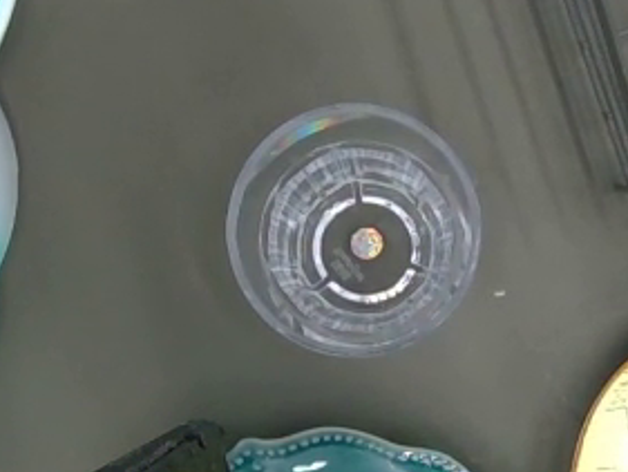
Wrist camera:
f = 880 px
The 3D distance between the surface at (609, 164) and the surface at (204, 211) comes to 18 cm.
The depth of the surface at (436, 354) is 37 cm.
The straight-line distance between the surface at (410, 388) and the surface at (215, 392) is 8 cm.
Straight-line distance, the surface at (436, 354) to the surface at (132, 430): 13 cm.
